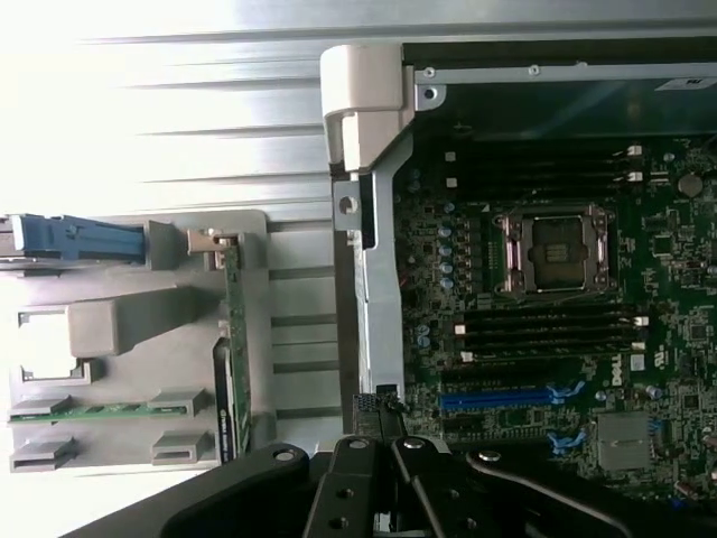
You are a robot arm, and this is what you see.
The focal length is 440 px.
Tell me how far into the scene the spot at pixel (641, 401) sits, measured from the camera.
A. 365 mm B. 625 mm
A. 365 mm

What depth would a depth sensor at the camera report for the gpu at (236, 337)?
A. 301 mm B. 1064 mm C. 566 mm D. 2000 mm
A. 301 mm

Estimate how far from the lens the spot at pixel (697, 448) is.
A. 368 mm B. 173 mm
A. 368 mm

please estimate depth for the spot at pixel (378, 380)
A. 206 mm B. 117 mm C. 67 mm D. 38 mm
A. 206 mm

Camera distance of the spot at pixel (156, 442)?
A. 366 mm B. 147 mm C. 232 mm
A. 366 mm

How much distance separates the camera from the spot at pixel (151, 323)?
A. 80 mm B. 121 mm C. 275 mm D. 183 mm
C. 275 mm

